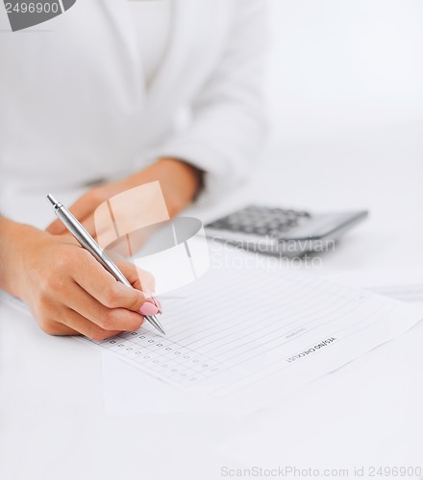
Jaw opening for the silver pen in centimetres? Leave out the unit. 0.9
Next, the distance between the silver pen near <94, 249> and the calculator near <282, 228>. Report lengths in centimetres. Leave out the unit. 23.2
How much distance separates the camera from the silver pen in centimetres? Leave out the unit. 76.4
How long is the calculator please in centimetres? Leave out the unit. 15.7
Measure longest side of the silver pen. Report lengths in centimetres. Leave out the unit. 14.5
